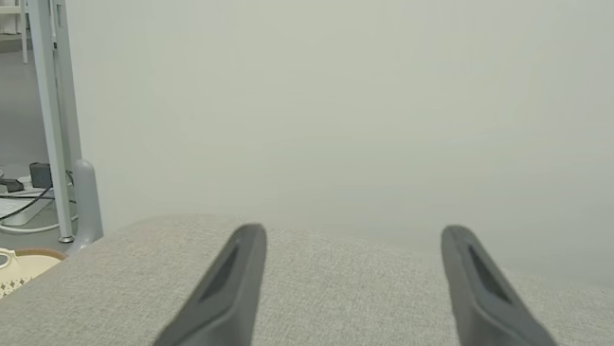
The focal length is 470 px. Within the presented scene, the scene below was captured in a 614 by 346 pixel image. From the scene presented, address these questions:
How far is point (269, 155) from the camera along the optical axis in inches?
31.64

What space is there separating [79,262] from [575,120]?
61.5 cm

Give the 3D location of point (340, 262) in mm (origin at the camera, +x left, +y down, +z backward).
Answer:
(-30, 80, -412)

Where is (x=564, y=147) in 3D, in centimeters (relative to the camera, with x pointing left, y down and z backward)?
(-36.4, -3.8, -62.3)

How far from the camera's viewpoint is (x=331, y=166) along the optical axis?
2.522ft

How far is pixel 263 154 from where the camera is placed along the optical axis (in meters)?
0.81

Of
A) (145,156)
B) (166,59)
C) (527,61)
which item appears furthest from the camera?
(145,156)

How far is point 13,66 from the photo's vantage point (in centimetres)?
301.4

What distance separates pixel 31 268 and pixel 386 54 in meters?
0.71

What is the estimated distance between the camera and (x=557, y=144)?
62.6 cm

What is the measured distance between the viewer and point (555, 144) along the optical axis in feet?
2.06

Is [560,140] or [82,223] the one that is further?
[82,223]

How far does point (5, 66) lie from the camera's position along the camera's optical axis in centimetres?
299.6

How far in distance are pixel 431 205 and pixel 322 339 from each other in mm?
463

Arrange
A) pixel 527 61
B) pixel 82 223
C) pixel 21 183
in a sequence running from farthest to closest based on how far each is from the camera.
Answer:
pixel 21 183 > pixel 82 223 > pixel 527 61

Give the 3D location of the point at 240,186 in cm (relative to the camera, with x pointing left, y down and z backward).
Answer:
(11.5, 2.5, -84.5)

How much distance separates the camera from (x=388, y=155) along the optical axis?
2.377ft

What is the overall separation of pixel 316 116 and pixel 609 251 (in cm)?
49.5

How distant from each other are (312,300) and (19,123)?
80.57 inches

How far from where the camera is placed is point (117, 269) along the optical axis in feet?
1.30

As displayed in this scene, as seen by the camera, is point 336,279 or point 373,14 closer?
point 336,279

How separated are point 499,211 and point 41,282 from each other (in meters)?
0.59

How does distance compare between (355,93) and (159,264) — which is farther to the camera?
(355,93)
